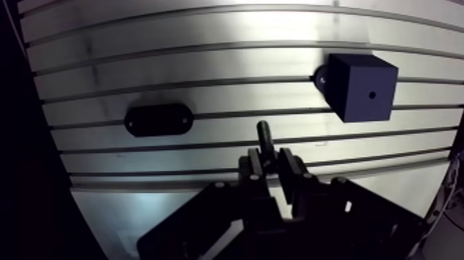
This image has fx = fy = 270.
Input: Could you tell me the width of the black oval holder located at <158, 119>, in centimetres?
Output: 4
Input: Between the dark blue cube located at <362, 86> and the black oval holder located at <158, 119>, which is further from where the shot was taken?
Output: black oval holder
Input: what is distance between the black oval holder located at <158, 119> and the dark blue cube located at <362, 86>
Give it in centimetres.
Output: 28
